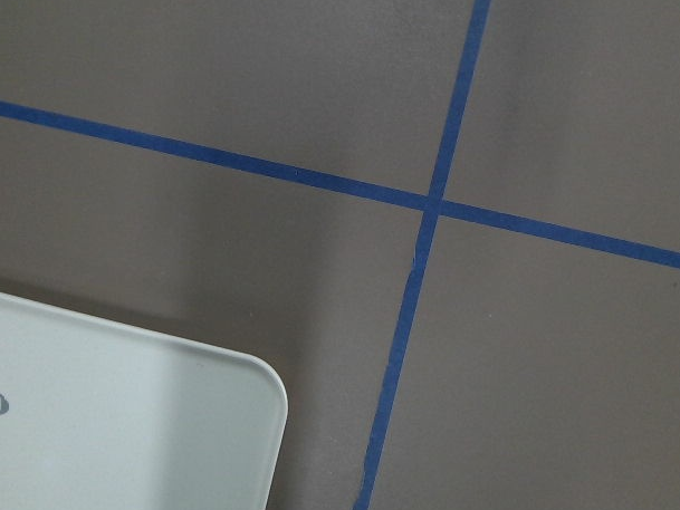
- What's the z-distance of the point at (166, 448) from the camera? Round it.
- 14 in
- How far is the point at (519, 183) to the point at (24, 190)? Round it.
- 13 in
- Quick one: depth of the point at (486, 289)? Round it.
- 13 in
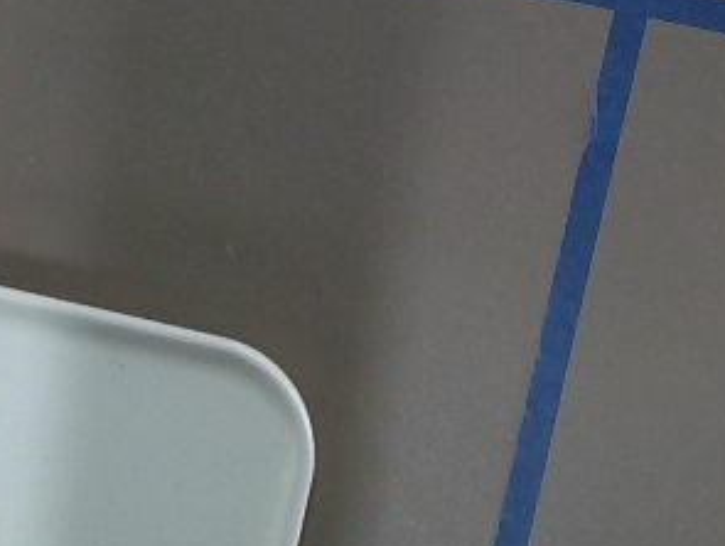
- What's the z-distance of the point at (342, 55) from the camera? Round it.
- 13 in
- How far is the point at (342, 55) to the point at (40, 451)? Round it.
- 6 in
- Quick one: depth of the point at (40, 451)? Round it.
- 14 in
